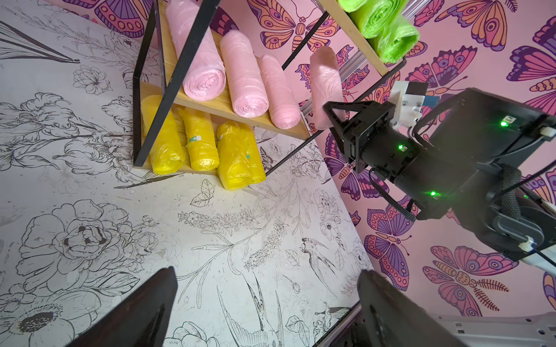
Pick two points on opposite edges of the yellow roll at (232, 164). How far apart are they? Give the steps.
True size ~ 14.9 cm
Edges: (225, 123), (237, 188)
Apparent size = sqrt((237 - 225)**2 + (188 - 123)**2) = 66 px
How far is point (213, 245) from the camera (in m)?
0.359
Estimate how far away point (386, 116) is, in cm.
26.1
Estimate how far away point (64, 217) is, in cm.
25.2
